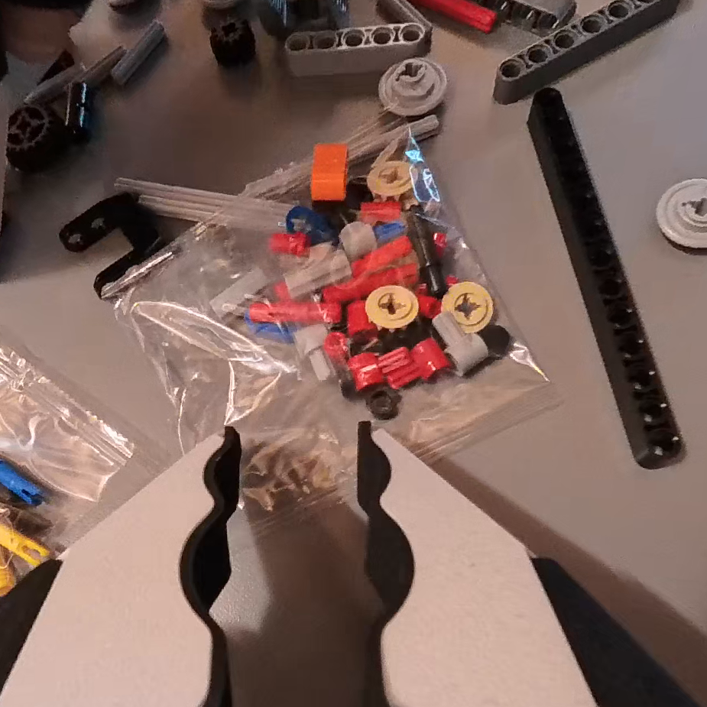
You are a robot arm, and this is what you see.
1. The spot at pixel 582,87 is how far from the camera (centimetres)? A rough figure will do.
20 cm.
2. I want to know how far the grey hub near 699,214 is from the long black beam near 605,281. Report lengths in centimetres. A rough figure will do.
3 cm.
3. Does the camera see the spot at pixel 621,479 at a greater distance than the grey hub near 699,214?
No.
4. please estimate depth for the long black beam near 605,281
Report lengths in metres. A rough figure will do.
0.16 m.
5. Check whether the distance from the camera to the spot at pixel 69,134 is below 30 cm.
Yes.
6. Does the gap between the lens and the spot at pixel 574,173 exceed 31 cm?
No.
